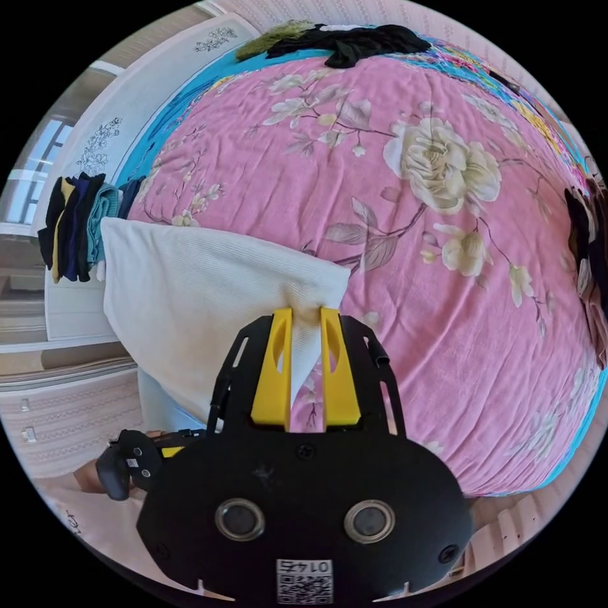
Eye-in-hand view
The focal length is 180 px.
(1) Find which of the surface at (230, 158) and the surface at (404, 218) lies farther from the camera.
Solution: surface at (230, 158)
(2) Locate the pink flowered quilt and estimate the distance from the camera (cm).
Solution: (448, 264), 17 centimeters
(3) How far is the surface at (340, 239) from me, looking through this camera (cm)? No need to be exact. Just the number.
Solution: 21
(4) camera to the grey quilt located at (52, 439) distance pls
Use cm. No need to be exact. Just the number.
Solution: No grey quilt in view.
